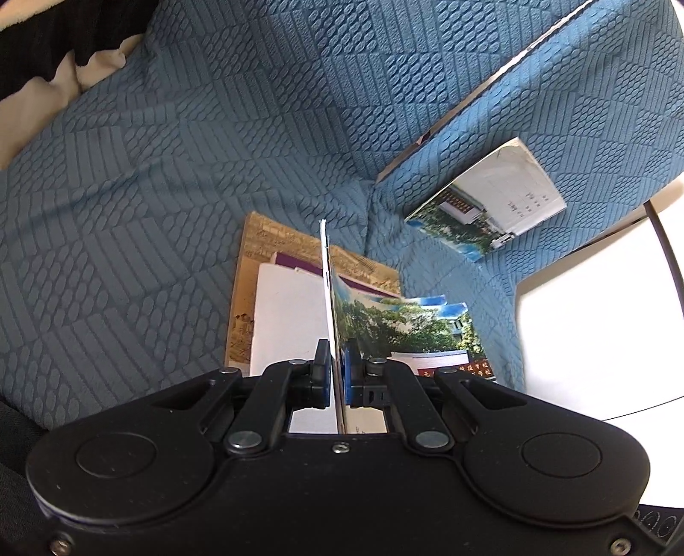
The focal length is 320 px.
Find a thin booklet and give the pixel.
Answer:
[406,329]

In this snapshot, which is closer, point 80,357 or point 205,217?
point 80,357

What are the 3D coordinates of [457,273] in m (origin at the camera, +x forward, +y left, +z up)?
(0.464, -0.177, -0.005)

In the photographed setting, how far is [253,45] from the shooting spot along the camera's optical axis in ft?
0.901

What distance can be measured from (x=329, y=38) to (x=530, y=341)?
0.647 metres

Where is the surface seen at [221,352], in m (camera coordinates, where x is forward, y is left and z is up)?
(0.218, 0.087, -0.059)

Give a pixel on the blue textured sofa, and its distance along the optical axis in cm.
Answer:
[171,171], 24.2 cm

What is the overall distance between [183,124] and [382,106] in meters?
0.214

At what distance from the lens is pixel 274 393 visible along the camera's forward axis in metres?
0.079

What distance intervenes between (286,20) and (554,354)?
0.693 m

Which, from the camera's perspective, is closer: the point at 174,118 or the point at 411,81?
the point at 174,118

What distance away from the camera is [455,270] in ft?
1.524

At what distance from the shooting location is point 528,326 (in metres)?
0.603

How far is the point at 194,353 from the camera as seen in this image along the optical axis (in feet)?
0.677

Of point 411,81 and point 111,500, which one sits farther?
point 411,81

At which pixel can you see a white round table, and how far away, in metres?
(599,321), 0.459 metres

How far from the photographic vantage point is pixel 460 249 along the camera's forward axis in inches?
19.29

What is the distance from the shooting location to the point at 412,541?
1.39 inches

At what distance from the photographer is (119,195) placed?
0.207m

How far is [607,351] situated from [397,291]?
447 millimetres
